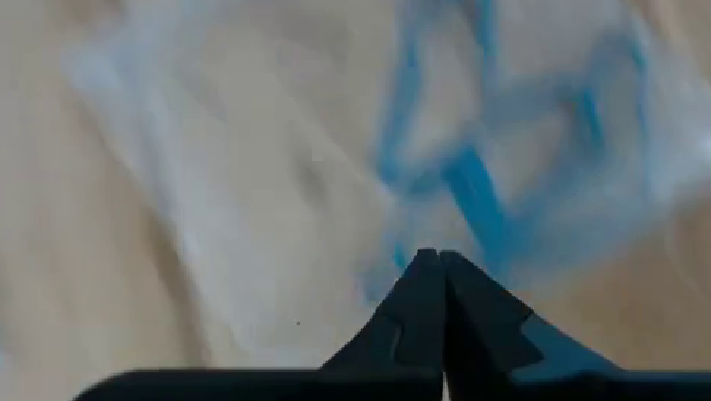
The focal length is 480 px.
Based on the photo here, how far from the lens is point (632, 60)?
0.139 meters

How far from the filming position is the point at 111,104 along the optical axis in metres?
0.179

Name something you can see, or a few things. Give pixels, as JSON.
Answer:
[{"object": "blue rubber bands", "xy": [489, 147]}]

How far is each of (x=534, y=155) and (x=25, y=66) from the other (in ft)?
0.625

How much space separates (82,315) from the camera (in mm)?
172

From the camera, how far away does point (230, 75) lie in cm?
17.0

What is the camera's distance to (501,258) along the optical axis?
0.143 metres

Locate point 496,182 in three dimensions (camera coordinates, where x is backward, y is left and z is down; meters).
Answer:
(-0.145, -0.044, -0.006)

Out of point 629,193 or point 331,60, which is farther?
point 331,60

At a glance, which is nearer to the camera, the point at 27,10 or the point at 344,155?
the point at 344,155

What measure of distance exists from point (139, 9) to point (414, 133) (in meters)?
0.114

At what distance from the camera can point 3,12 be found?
0.195 m

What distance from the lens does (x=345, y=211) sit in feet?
0.509

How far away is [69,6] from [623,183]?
209 mm

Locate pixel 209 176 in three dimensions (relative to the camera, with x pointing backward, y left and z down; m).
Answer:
(-0.167, 0.049, -0.008)

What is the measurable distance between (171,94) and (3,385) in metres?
0.117

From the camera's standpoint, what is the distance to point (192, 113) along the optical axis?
17.2 cm

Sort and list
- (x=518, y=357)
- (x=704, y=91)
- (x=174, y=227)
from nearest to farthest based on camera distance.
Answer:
(x=518, y=357)
(x=704, y=91)
(x=174, y=227)
